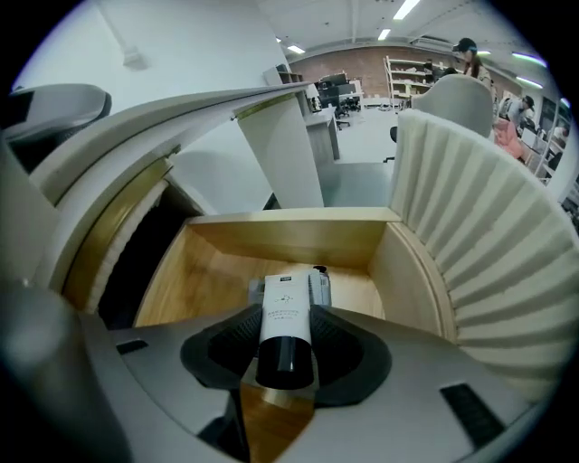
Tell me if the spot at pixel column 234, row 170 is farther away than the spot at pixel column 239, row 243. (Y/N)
Y

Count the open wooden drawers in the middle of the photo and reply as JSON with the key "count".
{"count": 1}

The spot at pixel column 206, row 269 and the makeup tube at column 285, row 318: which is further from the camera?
the spot at pixel column 206, row 269

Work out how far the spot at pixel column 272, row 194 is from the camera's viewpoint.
118 cm

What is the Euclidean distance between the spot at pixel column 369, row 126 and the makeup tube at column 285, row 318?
391 cm

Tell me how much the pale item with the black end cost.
Can't tell from the photo.

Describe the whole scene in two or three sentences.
A gripper with black fingers is over an open wooden drawer, with a pale tube-like item with a black end between the fingers. A pleated, cream-coloured surface curves along the right side. Behind it is a bright indoor room with ceiling lights, shelves, chairs and a person in a dark cap.

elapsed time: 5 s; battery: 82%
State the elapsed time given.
The elapsed time is 5 s.

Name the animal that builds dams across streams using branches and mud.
The beaver.

